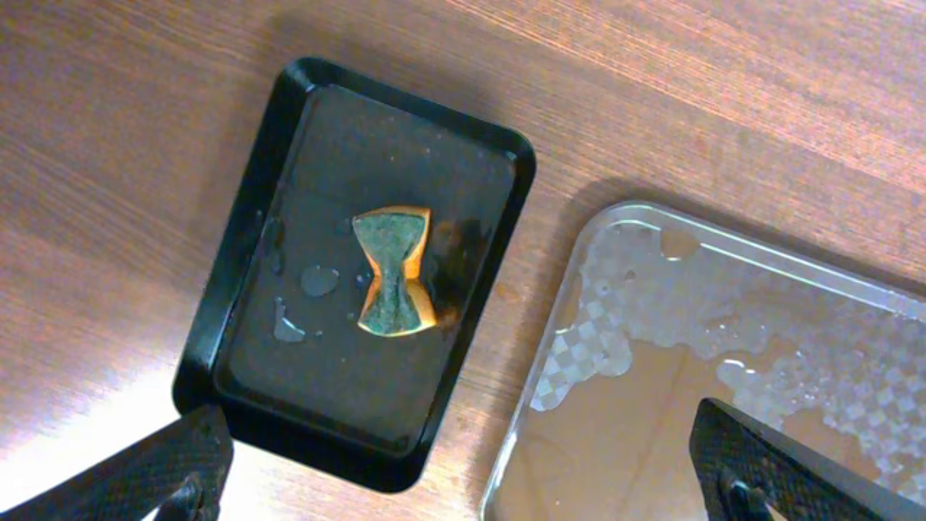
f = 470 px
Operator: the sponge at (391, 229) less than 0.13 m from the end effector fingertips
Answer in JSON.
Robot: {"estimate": false}
